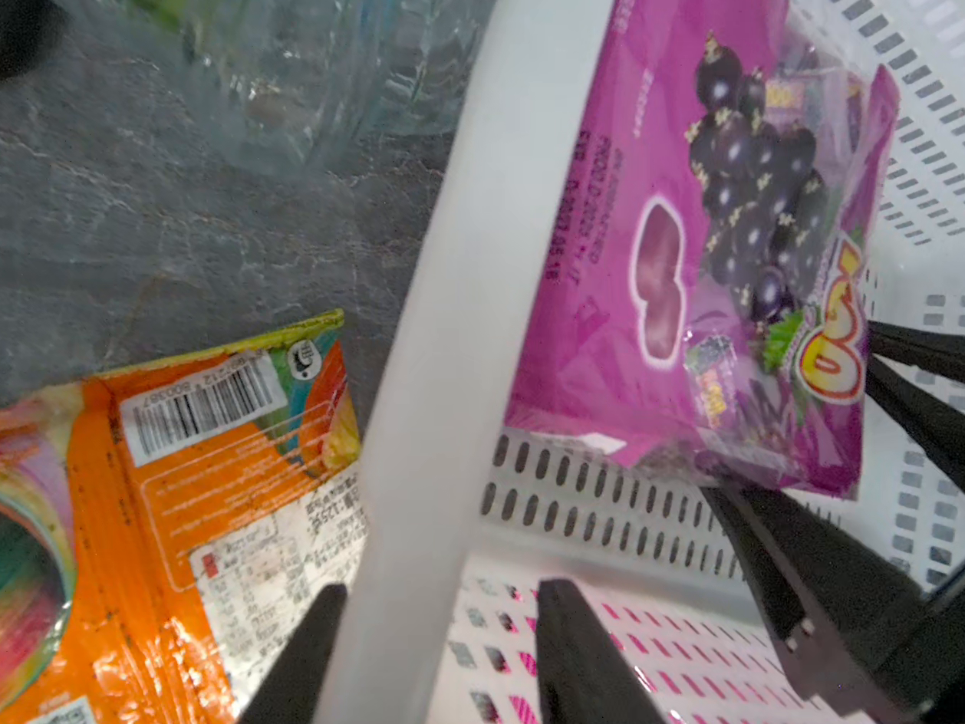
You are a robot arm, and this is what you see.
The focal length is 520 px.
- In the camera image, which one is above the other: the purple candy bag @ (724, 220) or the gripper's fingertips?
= The purple candy bag @ (724, 220)
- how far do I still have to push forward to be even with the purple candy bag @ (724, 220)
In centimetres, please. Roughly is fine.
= 7
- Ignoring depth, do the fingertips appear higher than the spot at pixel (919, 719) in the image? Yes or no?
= Yes
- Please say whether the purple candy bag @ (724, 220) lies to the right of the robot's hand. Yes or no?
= Yes
